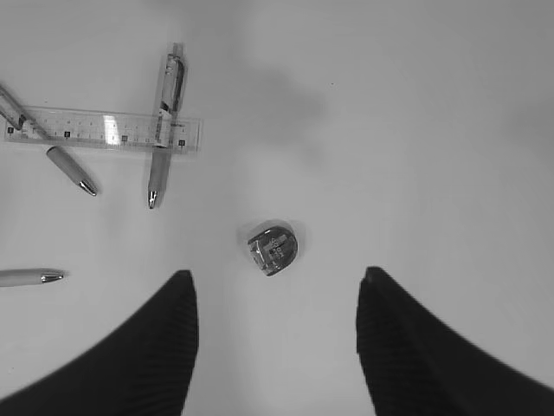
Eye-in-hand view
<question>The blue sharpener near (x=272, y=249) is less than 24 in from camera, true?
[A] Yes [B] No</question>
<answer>A</answer>
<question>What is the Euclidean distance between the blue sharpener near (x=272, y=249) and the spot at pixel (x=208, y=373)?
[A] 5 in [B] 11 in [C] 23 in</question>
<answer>A</answer>
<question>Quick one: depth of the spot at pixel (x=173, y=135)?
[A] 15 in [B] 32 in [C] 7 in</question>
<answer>A</answer>
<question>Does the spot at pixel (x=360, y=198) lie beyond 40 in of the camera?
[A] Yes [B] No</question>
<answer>B</answer>
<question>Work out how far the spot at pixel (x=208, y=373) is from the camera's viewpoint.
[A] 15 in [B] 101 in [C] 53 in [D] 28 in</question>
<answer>A</answer>
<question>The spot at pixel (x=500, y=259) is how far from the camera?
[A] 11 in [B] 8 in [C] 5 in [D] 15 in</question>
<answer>D</answer>
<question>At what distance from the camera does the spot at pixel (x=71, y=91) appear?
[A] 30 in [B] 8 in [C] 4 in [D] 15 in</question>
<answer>D</answer>
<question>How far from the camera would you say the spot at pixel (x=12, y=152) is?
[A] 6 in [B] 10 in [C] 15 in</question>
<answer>C</answer>
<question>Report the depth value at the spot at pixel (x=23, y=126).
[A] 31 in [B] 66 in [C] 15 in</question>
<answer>C</answer>
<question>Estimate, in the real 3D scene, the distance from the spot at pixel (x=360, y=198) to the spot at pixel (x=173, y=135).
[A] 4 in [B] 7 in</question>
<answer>B</answer>
